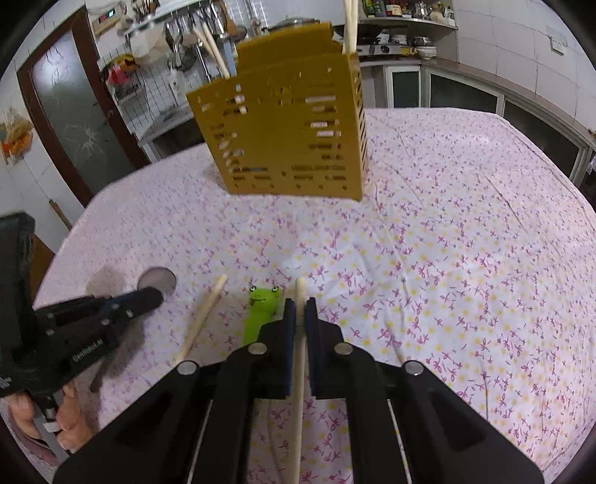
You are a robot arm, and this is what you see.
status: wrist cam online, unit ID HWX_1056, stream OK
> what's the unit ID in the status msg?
The unit ID is HWX_1056.
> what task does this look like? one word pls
Tidying
> camera to the surface at x=283, y=426 distance pls
(Unit: cm) Reply in plain English.
The depth is 10.2 cm.
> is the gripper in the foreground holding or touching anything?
A pale, thin stick lies between its black jaws, though it's unclear whether they are gripping it.
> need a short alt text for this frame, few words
Gripper over a floral-covered kitchen table
> Compare the surface at x=427, y=295 with the gold holder at x=283, y=127: which one is closer to the camera? Reply in plain English.
The surface at x=427, y=295, it seems.
